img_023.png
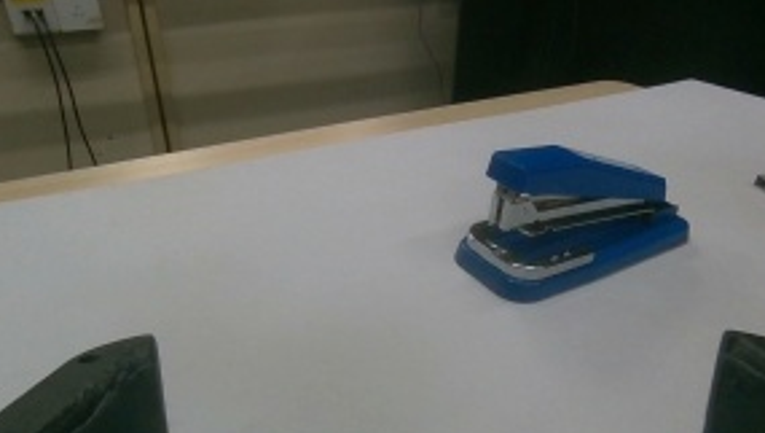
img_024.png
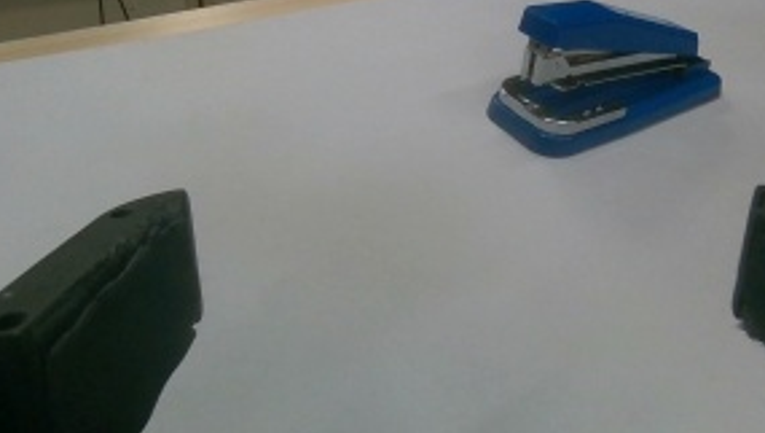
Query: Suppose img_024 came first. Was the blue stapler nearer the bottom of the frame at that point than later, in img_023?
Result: no
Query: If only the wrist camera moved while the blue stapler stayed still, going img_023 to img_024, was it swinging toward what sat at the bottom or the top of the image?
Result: the bottom
